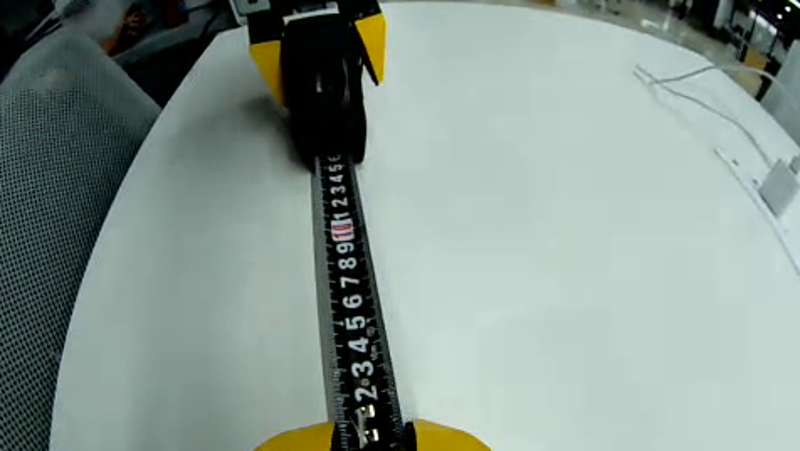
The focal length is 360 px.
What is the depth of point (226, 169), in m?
0.229
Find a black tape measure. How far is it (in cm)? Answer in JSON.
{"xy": [363, 382], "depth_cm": 12.6}
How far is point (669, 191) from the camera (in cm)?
18.7
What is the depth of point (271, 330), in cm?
15.0
